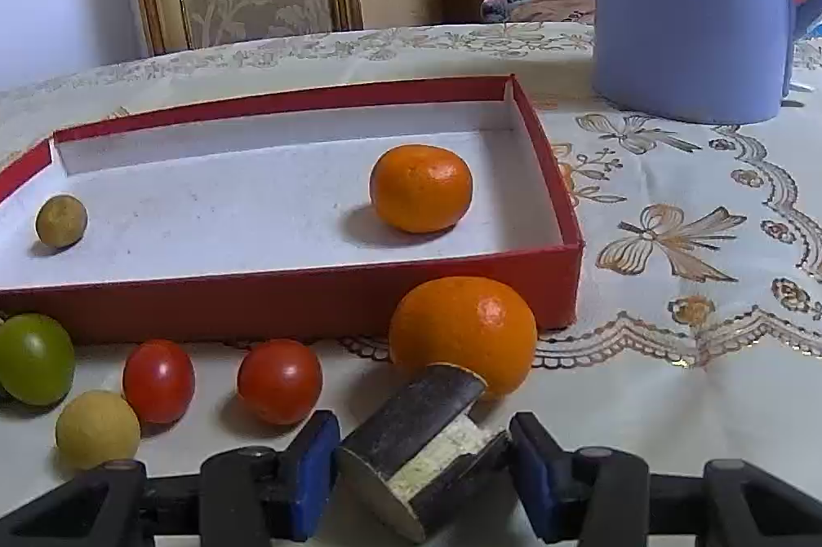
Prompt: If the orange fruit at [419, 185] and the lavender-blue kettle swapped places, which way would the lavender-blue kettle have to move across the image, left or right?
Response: left

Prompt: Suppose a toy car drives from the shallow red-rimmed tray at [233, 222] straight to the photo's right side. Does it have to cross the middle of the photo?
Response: yes

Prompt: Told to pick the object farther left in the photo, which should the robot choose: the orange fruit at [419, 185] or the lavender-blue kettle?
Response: the orange fruit

